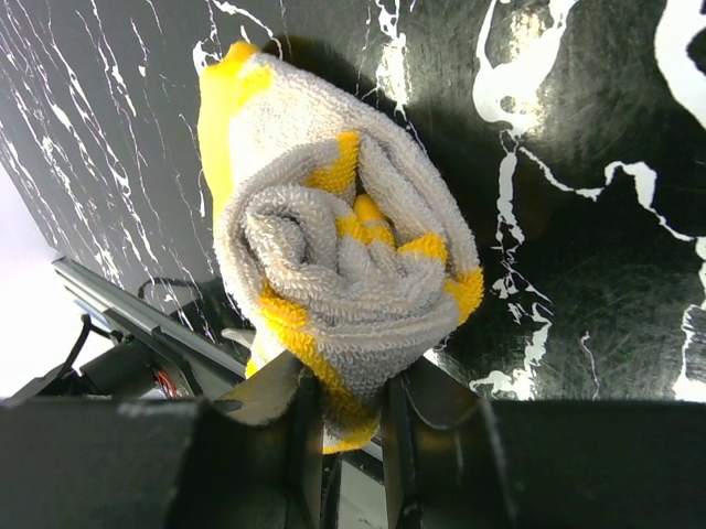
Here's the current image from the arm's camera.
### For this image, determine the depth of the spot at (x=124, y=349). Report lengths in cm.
45.7

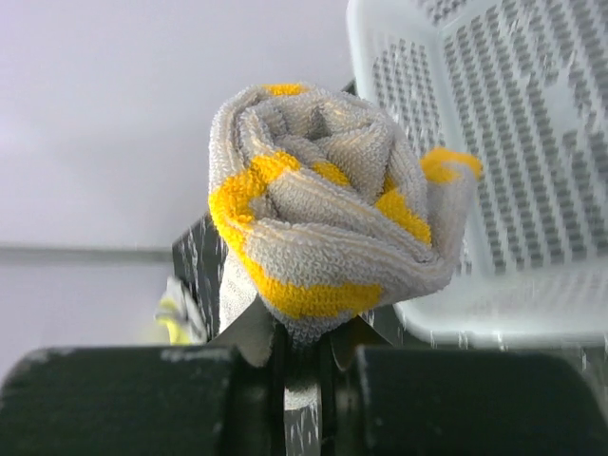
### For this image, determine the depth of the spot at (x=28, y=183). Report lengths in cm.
56.8

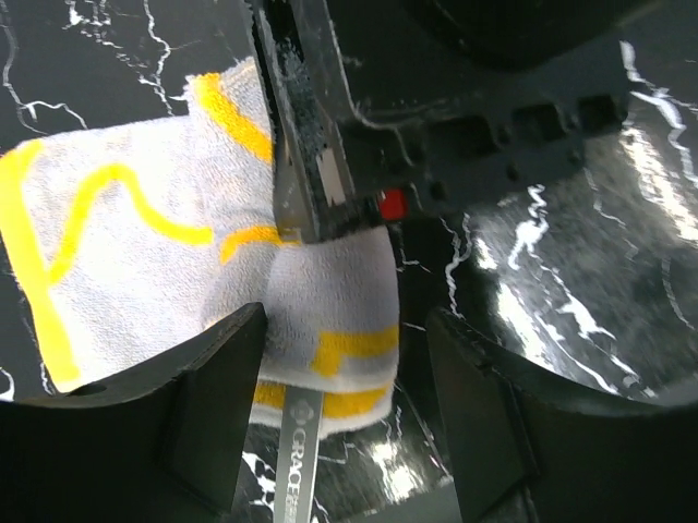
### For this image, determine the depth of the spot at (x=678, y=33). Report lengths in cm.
15.9

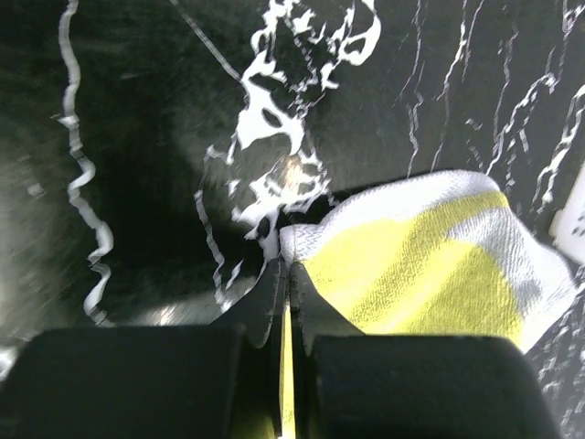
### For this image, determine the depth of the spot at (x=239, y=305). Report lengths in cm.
9.2

